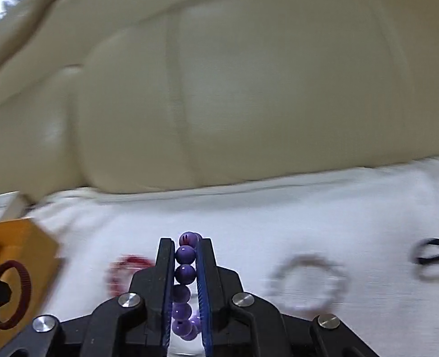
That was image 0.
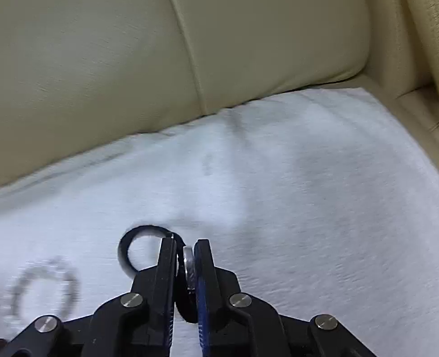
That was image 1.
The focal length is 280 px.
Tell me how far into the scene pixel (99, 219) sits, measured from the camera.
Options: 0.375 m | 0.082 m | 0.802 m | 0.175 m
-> 0.175 m
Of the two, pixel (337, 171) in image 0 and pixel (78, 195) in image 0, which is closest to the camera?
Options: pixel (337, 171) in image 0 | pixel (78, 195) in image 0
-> pixel (337, 171) in image 0
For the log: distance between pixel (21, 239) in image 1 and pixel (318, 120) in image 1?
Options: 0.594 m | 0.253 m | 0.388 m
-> 0.253 m
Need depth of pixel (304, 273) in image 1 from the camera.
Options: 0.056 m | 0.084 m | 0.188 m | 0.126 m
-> 0.126 m
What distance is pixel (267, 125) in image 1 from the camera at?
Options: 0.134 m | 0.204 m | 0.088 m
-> 0.204 m
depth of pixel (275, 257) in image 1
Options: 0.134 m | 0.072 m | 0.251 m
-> 0.134 m
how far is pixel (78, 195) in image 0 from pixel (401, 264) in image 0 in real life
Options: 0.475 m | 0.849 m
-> 0.475 m
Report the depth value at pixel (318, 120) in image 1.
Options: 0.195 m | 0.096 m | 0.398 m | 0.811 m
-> 0.195 m
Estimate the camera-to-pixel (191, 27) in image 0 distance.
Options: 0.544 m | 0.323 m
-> 0.323 m
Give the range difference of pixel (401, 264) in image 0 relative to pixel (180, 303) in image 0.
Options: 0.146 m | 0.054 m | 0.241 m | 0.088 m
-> 0.088 m
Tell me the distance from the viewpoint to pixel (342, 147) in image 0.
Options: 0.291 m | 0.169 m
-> 0.291 m
